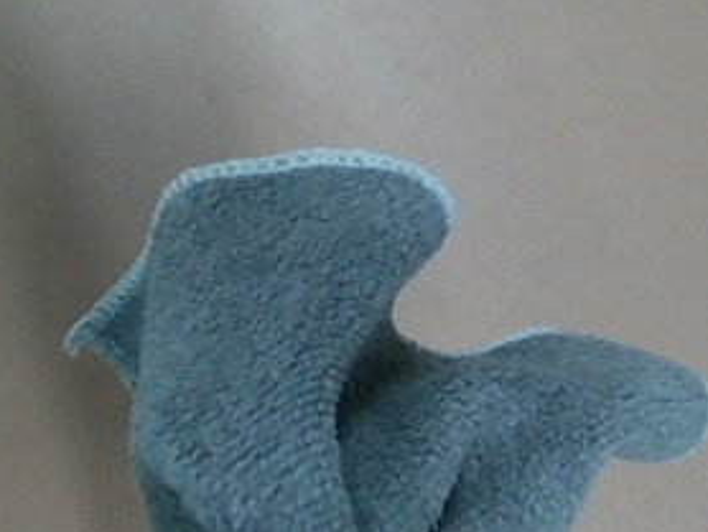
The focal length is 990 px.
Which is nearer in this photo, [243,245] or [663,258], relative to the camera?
[243,245]

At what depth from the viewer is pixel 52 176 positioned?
450 millimetres

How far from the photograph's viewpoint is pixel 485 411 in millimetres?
156

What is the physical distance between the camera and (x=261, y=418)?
0.145 m

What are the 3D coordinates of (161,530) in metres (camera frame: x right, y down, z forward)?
(-0.030, 0.041, 0.157)

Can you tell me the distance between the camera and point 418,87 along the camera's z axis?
1.504 ft

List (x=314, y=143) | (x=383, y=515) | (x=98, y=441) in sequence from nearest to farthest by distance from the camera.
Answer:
(x=383, y=515) < (x=98, y=441) < (x=314, y=143)

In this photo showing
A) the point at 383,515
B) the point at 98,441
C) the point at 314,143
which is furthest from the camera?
the point at 314,143

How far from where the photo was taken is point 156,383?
0.149m

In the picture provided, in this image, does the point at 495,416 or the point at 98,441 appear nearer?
the point at 495,416

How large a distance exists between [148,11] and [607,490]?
0.988ft

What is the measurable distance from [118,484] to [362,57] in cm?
21.9

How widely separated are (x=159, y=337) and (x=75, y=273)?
0.302 metres

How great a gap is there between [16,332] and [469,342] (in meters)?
0.196

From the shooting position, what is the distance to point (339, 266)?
0.152 meters

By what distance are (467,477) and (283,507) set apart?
0.031 metres

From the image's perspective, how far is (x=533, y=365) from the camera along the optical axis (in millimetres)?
162

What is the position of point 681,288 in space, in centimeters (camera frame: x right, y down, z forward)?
(14.8, 1.0, 43.7)

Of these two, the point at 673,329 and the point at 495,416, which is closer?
the point at 495,416

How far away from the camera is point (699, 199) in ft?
1.461

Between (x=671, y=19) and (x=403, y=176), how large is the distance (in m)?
0.357

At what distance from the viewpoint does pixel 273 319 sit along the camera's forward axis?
15.0 centimetres

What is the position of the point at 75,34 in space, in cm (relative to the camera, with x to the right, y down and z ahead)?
(-12.8, -10.7, 46.5)
